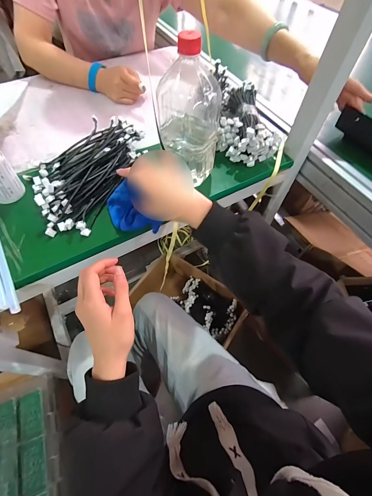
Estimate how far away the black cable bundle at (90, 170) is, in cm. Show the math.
Endpoints: (114, 117), (45, 234)
True size ≈ 26.2 cm
Size in the image = sqrt((114 - 45)^2 + (234 - 117)^2) = 136 px
Focal length ≈ 240 px
Depth = focal length * true size / size in the image = 240 * 26.2 / 136 = 46.2 cm
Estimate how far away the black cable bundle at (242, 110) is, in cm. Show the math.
Endpoints: (215, 60), (268, 159)
True size ≈ 24.0 cm
Size in the image = sqrt((268 - 215)^2 + (159 - 60)^2) = 112 px
Depth = focal length * true size / size in the image = 240 * 24.0 / 112 = 51.4 cm
